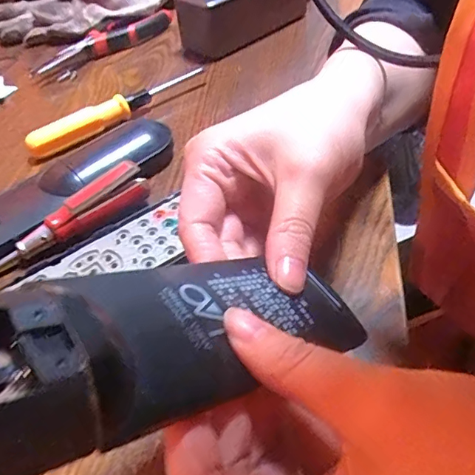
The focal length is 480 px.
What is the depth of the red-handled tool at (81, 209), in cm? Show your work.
Edges: (16, 252), (143, 179)
Physical span across the line of sight ≈ 8.7 cm
Span in the image = √((143 - 16)² + (252 - 179)²) = 146 px
Distance = focal length × physical span / span in the image = 480 × 8.7 / 146 = 28.6 cm
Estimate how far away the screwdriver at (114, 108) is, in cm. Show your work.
Edges: (28, 150), (204, 70)
Physical span across the line of sight ≈ 15.3 cm
Span in the image = √((204 - 28)² + (150 - 70)²) = 193 px
Distance = focal length × physical span / span in the image = 480 × 15.3 / 193 = 38.1 cm
